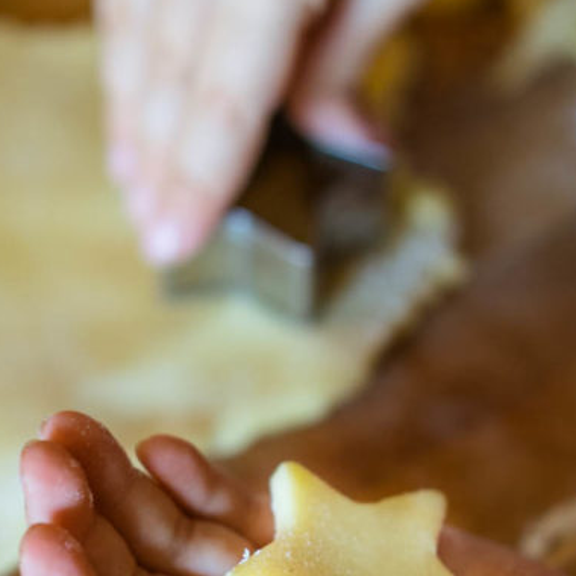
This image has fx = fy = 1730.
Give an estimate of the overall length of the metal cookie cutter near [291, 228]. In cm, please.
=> 4.9 cm
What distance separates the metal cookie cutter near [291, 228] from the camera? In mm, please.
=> 348 mm
